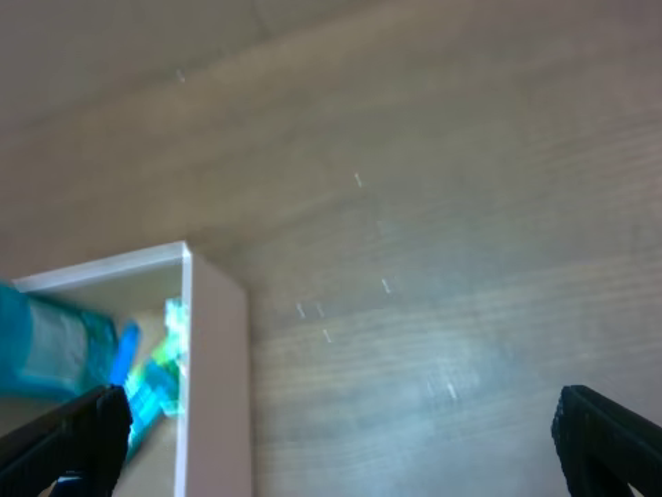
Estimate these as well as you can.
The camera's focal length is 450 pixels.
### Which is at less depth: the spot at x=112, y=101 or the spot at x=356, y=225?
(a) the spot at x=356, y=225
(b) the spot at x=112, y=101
a

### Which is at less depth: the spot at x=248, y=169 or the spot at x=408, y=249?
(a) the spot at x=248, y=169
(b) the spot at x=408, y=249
b

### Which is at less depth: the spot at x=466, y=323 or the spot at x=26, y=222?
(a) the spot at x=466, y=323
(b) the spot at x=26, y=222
a

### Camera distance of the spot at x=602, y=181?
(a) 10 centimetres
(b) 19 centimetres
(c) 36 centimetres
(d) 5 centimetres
c

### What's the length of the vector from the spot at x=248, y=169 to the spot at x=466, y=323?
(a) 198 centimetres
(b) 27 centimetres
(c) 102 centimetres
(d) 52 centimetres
b

